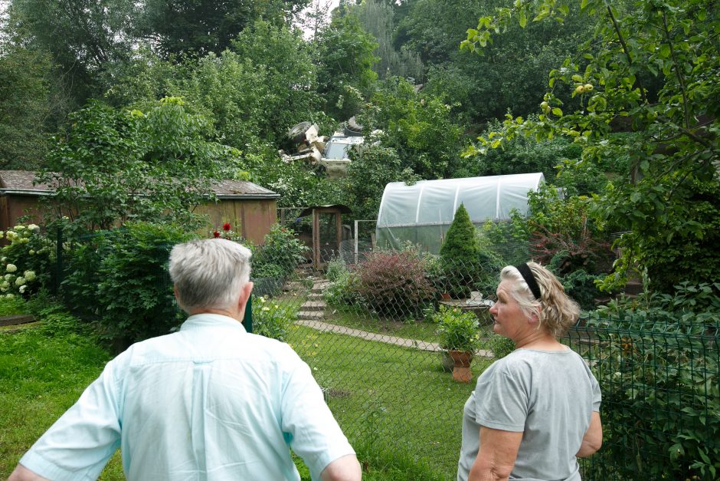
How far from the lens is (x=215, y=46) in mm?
30578

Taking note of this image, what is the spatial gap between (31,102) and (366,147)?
37.3 feet

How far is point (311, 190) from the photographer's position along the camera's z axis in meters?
20.5

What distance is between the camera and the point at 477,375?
6.41 meters

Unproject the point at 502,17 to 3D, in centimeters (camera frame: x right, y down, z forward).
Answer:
(103, -161, 401)

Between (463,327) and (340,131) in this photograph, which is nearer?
(463,327)

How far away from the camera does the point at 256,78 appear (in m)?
23.9

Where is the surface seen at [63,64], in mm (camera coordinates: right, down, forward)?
(-14308, -8477, 26844)

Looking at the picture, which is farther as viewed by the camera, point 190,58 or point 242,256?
point 190,58

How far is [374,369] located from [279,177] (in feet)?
47.6

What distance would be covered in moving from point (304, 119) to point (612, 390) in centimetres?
2488

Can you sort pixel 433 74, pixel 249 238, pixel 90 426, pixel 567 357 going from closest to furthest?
pixel 90 426 < pixel 567 357 < pixel 249 238 < pixel 433 74

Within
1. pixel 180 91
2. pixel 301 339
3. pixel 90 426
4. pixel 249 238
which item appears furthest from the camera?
pixel 180 91

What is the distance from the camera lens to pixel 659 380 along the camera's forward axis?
2.68 meters

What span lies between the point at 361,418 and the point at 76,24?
92.8 ft

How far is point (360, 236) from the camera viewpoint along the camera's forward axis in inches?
736

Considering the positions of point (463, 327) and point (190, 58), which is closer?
point (463, 327)

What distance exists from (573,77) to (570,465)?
111 inches

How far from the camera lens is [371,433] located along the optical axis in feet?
13.7

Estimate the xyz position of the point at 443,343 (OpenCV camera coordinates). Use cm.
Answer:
(100, 123, 664)

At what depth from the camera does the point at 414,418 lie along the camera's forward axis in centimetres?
524

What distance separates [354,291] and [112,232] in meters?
3.16

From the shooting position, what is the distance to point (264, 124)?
2506 centimetres
